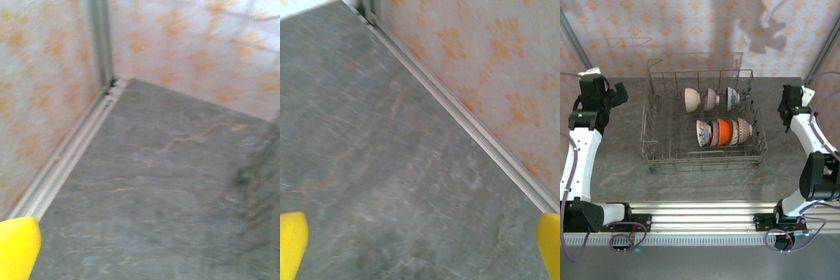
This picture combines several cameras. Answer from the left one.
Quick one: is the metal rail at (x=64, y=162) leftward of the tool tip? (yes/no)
yes
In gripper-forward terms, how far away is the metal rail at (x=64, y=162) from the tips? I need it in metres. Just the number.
0.329
